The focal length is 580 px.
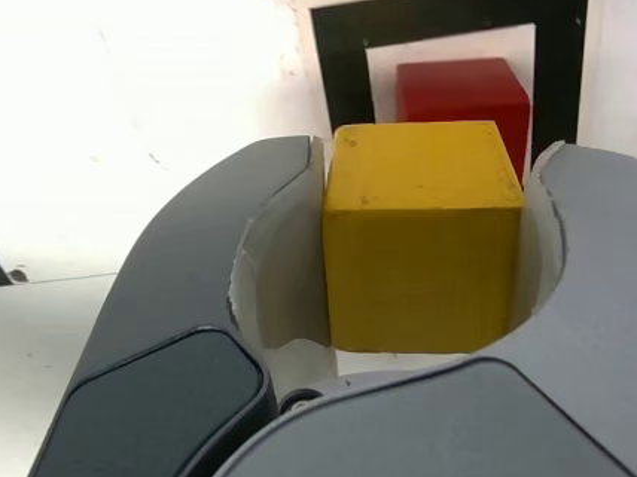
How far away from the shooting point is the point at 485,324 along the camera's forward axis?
0.395 feet

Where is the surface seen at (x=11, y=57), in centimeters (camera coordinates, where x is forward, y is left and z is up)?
(21.5, 11.7, 6.9)

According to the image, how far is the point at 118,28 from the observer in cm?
20.8

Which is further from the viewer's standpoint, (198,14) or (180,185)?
(180,185)

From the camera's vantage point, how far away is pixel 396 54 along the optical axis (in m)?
0.211

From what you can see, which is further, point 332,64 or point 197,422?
point 332,64

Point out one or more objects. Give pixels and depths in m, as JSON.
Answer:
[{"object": "yellow cube", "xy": [424, 238], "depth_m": 0.112}]

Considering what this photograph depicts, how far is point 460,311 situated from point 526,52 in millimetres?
132

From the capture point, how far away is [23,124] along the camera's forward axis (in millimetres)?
233

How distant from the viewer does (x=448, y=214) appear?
109 mm

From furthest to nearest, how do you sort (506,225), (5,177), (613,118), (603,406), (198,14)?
(5,177)
(613,118)
(198,14)
(506,225)
(603,406)

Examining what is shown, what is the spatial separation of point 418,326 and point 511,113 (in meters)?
0.091

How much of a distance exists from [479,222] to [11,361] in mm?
304

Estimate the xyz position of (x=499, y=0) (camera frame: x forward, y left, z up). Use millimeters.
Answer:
(198, -64, 84)

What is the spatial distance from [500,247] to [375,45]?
0.404 feet

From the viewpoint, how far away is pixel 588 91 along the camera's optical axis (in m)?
0.218

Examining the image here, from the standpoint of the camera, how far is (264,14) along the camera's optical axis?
20.3 centimetres

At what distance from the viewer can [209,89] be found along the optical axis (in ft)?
0.729
